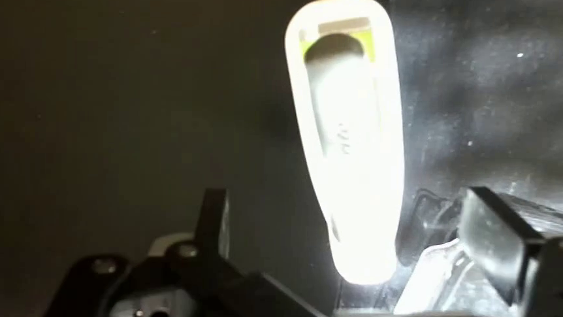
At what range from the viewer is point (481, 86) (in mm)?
199

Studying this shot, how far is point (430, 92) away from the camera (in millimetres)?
203

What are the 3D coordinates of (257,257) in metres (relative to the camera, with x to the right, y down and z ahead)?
(-0.012, 0.049, 0.237)

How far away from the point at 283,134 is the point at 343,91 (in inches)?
3.43

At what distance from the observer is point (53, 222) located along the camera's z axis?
9.88 inches

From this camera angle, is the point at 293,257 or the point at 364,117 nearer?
the point at 364,117

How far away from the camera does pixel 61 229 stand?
0.825 feet

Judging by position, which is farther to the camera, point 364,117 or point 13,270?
point 13,270

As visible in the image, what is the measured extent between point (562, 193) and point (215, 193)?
0.484 ft

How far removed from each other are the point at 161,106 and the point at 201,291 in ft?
0.463

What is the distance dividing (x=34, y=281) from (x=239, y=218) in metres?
0.129

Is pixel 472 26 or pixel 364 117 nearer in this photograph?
pixel 364 117

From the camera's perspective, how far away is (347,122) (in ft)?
0.440

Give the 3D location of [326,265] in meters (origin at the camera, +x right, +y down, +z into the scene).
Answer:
(0.021, 0.051, 0.232)

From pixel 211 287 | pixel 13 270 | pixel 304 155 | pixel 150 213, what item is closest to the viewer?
pixel 211 287

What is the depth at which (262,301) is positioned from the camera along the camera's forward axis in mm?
91

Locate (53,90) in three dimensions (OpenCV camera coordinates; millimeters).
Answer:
(-113, -33, 230)

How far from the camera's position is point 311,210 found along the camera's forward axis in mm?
225

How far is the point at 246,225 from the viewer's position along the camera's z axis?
0.233 meters

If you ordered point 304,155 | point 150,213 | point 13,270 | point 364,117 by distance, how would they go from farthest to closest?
point 13,270, point 150,213, point 304,155, point 364,117

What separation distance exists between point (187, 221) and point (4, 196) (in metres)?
0.104

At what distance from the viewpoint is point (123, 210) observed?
0.243 m

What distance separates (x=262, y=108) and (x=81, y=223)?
117mm
